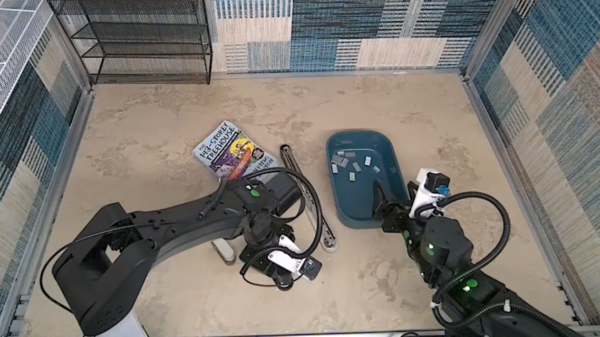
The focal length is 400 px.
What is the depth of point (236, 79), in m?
1.230
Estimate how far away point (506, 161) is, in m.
1.084
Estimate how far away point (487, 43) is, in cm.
116.9
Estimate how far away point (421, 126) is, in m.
1.111
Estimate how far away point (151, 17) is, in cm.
110.7
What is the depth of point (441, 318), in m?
0.623
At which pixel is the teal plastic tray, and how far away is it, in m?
(358, 159), 1.029 m
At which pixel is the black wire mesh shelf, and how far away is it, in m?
(128, 21), 1.123 m
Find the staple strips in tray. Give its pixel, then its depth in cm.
(340, 160), 102.8 cm
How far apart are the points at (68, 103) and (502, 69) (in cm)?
124.7
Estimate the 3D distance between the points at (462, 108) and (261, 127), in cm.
57.8
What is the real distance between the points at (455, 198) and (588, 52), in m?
0.453
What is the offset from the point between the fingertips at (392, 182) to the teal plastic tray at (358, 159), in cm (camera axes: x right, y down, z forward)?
-2.1, -2.6, 20.5
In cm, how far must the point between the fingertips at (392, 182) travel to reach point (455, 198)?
16.2
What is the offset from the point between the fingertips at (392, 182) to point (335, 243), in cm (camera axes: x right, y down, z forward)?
-10.7, 14.6, 6.4
